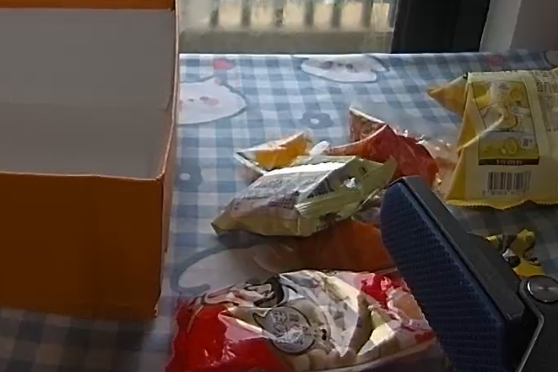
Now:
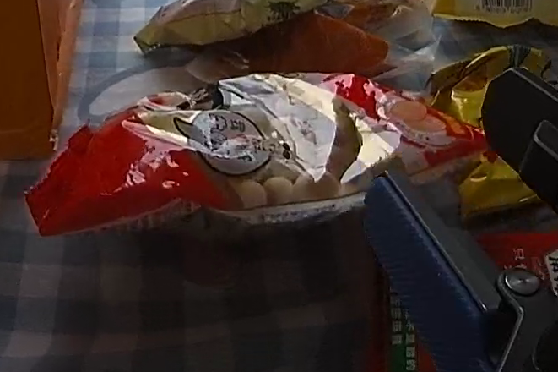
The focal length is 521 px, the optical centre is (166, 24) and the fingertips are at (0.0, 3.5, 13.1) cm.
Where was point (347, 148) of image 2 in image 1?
[364, 330]
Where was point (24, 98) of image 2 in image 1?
[139, 289]
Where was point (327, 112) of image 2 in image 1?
[353, 305]
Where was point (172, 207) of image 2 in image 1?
out of view
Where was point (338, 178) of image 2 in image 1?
[356, 352]
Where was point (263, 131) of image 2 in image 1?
[310, 321]
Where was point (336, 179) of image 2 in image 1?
[355, 353]
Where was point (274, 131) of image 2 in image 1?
[317, 319]
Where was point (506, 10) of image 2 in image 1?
[507, 193]
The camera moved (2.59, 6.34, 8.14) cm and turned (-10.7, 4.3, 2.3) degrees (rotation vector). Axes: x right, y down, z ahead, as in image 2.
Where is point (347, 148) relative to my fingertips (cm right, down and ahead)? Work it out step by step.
In image 1: (364, 330)
Lens distortion: too large to triangulate
Depth by eye: about 15.4 cm
Right of the camera: about 5.7 cm
Down from the camera: about 3.9 cm
From the fingertips = (right, down, depth) - fingertips = (5.7, 3.9, 15.4) - (0.0, 3.5, 13.1) = (5.7, 0.4, 2.3) cm
Would closing now pinch that exact spot? no
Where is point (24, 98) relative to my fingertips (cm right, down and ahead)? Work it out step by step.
In image 1: (139, 289)
Lens distortion: large, but it has little effect on this depth
Without the rotation = (139, 289) rotated by (10.7, -4.3, -2.3) degrees = (111, 179)
Shift in x = 111 - 24 = 87 px
Pixels from centre = 111 - 166 = -55 px
Depth = (focal length * move right - pixels from centre * move ahead) / shift = (521 * 2.59 - (-55) * 8.14) / 87 = (1349.39 - (-447.7)) / 87 = 1797.09 / 87 = 20.7 cm
Right of the camera: about -5.8 cm
Down from the camera: about 3.0 cm
From the fingertips = (right, down, depth) - fingertips = (-5.8, 3.0, 20.7) - (0.0, 3.5, 13.1) = (-5.8, -0.5, 7.6) cm
Would closing now pinch that exact spot? no
